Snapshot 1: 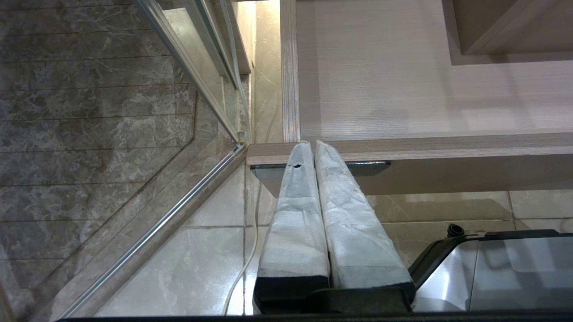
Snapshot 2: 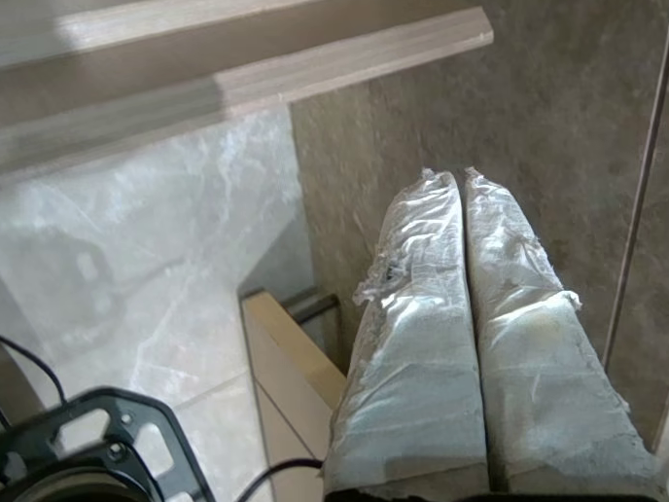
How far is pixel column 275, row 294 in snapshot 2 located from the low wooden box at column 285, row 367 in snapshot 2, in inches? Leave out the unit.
5.4
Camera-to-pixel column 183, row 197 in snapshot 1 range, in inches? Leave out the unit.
23.8
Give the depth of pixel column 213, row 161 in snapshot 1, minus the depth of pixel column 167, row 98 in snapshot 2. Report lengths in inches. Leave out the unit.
13.1
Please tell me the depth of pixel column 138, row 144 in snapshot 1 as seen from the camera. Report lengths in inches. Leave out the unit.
25.6
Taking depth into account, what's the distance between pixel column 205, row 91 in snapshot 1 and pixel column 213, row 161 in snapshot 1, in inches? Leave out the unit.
10.4
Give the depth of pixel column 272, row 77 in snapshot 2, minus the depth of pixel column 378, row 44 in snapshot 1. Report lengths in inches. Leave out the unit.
-4.8
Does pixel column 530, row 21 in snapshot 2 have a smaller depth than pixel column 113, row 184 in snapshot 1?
Yes.
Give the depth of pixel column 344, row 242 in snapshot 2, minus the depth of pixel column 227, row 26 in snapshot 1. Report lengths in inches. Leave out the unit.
14.1
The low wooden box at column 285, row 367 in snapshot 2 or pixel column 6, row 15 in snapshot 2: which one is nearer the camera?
pixel column 6, row 15 in snapshot 2
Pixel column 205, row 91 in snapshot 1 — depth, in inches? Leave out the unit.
14.8
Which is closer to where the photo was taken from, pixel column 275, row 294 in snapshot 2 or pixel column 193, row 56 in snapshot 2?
pixel column 193, row 56 in snapshot 2
